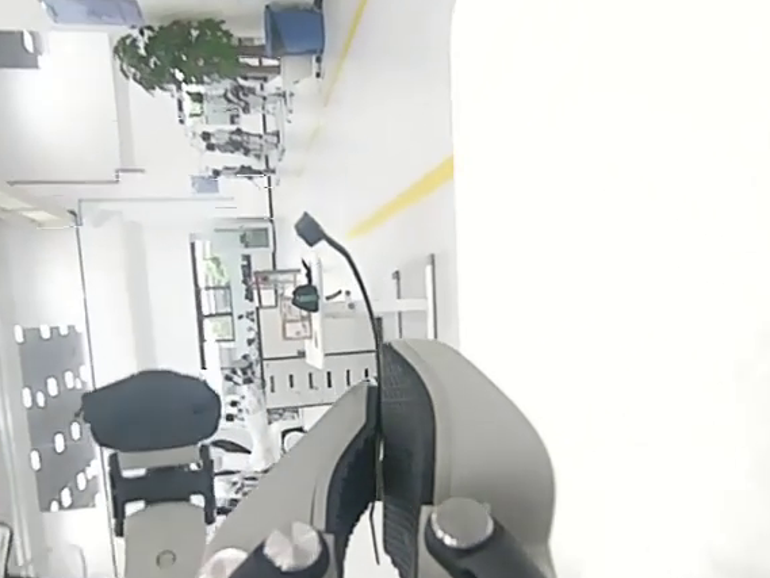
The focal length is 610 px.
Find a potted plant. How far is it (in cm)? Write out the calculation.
Location: (176, 54)
Edge pixels: (120, 68), (238, 43)
Size in the image = √((238 − 120)² + (68 − 43)²) = 121 px
Physical size ≈ 103.0 cm
Depth = focal length × physical size / size in the image = 610 × 103.0 / 121 = 519.3 cm
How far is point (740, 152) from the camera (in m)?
0.31
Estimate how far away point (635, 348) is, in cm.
40.9
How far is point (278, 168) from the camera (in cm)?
643.2
